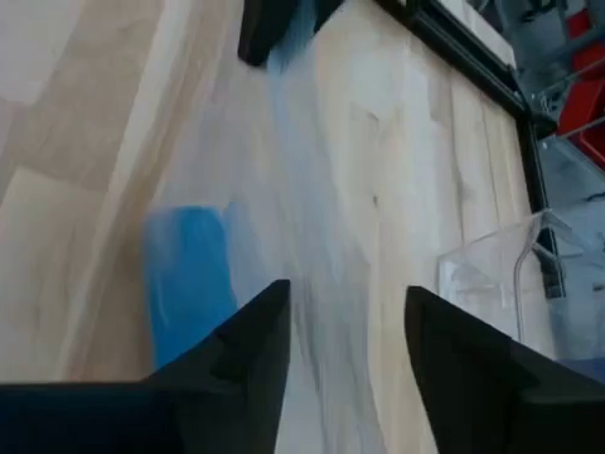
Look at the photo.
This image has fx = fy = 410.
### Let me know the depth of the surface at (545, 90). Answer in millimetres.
2931 millimetres

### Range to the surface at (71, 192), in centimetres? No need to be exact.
23 centimetres

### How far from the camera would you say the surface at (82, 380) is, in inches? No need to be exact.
8 inches

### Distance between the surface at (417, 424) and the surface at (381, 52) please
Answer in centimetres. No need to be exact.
38 centimetres

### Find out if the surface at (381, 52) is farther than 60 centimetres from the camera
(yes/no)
No

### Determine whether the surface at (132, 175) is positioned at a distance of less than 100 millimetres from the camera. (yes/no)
No

